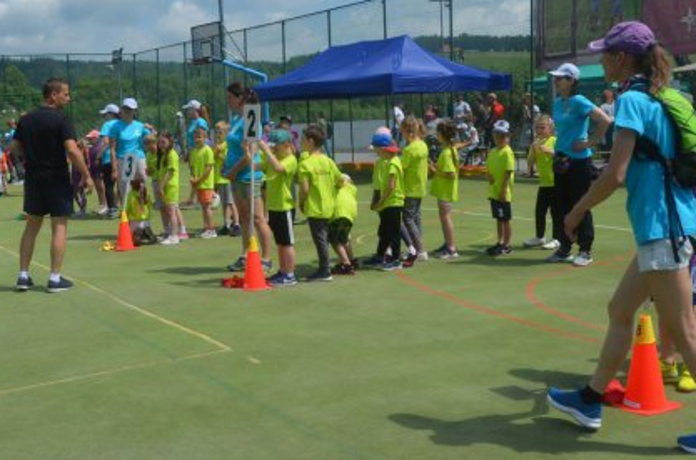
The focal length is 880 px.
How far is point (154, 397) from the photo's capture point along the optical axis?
5709mm

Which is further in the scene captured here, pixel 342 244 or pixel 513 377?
pixel 342 244

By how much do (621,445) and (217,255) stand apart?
757cm

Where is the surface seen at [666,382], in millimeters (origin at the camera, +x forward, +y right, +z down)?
(5793, 2036, 975)

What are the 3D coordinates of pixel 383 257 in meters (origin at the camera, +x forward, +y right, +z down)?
(10.38, 0.41, 0.32)

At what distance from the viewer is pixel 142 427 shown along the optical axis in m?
5.15

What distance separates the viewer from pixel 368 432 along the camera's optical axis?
4.99 meters

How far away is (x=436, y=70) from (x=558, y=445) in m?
17.2

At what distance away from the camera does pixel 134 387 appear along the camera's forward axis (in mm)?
5930

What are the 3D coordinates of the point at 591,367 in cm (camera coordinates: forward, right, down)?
(621, 168, 95)

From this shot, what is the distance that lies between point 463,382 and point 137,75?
4088 cm

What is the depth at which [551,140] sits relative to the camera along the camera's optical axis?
10932mm

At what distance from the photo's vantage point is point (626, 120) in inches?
172

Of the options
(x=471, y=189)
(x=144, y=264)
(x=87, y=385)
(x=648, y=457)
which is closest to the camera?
(x=648, y=457)

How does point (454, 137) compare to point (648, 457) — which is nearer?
point (648, 457)

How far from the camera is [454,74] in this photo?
21.1 m

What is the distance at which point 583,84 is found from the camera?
31159mm

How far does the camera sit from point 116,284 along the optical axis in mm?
9763

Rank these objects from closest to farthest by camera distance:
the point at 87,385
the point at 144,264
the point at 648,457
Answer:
the point at 648,457, the point at 87,385, the point at 144,264

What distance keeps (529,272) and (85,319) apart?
4782 millimetres

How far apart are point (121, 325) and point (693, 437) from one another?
4.89 m

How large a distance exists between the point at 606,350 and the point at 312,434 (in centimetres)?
168

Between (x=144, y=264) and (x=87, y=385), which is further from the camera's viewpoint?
(x=144, y=264)
